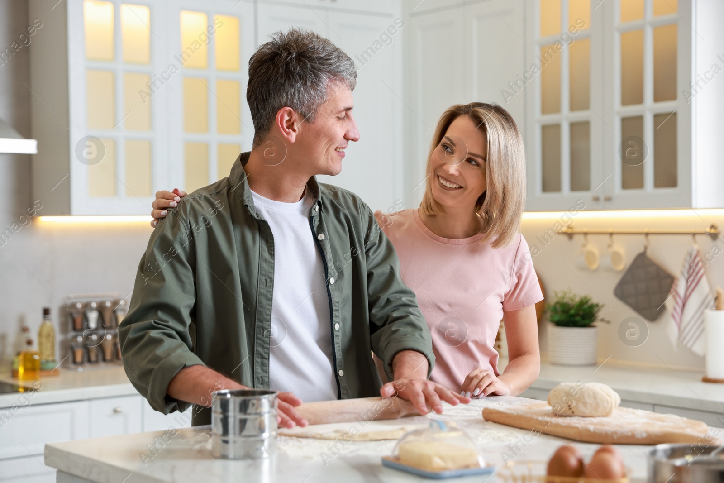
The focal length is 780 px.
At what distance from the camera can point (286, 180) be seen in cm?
154

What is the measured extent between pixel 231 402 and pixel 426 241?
36.8 inches

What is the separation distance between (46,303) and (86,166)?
623 mm

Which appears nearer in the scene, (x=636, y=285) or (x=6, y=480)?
(x=6, y=480)

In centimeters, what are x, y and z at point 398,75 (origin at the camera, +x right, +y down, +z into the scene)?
(16, -75, 351)

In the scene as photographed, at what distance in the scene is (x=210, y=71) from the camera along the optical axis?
3021 millimetres

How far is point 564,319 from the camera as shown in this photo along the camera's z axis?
10.3 feet

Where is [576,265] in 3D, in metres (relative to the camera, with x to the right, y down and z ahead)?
(0.91, 0.10, 3.30)

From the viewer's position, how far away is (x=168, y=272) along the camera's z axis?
136cm

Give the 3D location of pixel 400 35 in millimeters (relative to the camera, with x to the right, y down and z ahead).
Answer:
(174, -924, 3518)

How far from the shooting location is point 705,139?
2.60 m

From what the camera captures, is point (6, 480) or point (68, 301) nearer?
point (6, 480)

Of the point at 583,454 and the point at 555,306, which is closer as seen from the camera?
the point at 583,454

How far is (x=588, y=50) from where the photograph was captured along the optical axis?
290cm

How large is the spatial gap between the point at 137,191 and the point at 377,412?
1860 mm

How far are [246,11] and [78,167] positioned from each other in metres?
0.91

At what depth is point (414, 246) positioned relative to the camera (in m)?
1.89

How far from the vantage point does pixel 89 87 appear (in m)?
2.78

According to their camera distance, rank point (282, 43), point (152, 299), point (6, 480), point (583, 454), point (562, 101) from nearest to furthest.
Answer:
1. point (583, 454)
2. point (152, 299)
3. point (282, 43)
4. point (6, 480)
5. point (562, 101)

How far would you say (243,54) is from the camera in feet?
10.1

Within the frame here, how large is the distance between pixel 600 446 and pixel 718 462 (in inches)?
12.9

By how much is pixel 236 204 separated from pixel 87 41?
1593mm

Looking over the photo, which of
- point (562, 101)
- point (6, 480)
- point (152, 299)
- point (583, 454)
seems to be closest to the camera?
point (583, 454)
